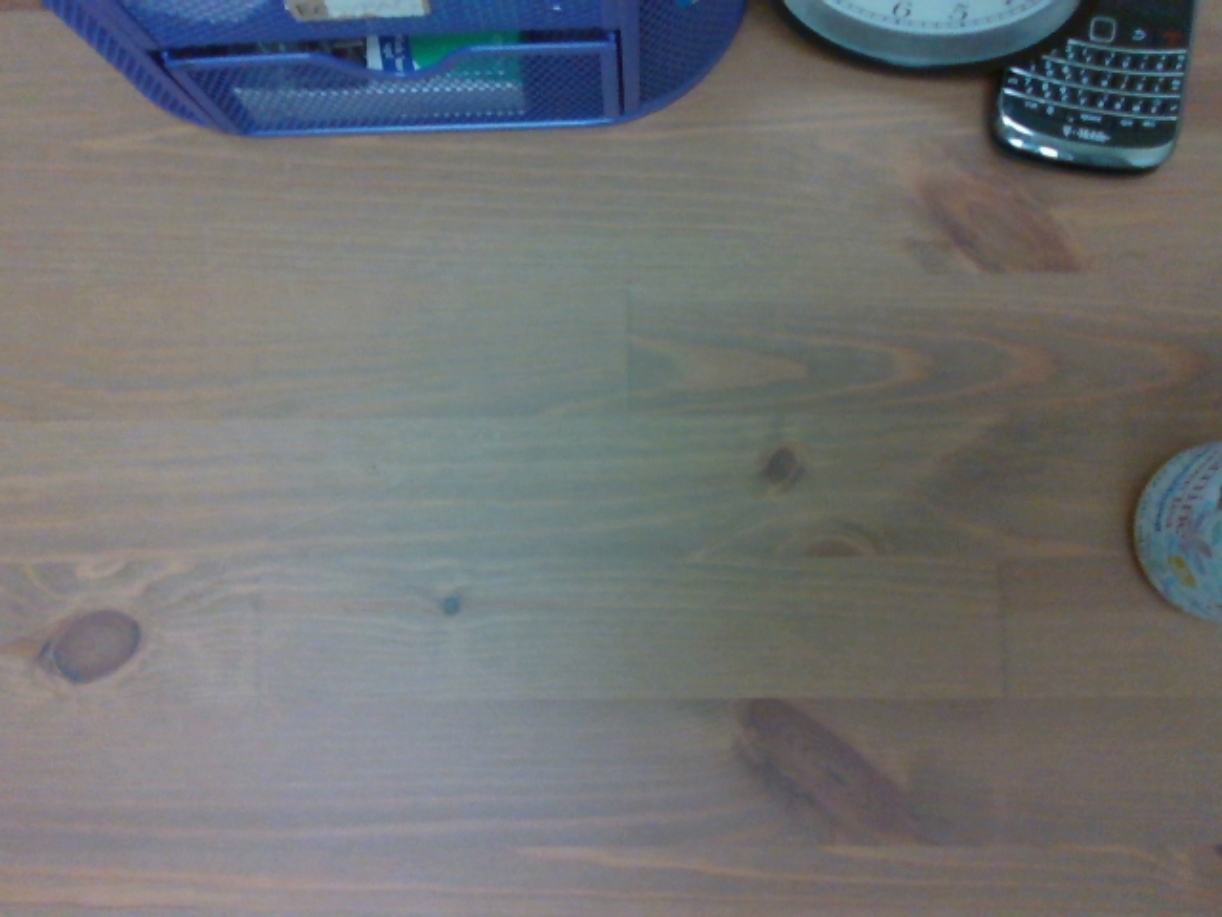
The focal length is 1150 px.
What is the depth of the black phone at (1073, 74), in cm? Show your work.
Physical size ≈ 5.3 cm
Edges: (1013, 67), (1182, 89)
Size in the image = √((1182 − 1013)² + (89 − 67)²) = 170 px
Distance = focal length × physical size / size in the image = 1150 × 5.3 / 170 = 35.9 cm
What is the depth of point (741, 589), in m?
0.37
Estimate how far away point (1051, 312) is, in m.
0.37
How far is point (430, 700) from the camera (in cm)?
36.7
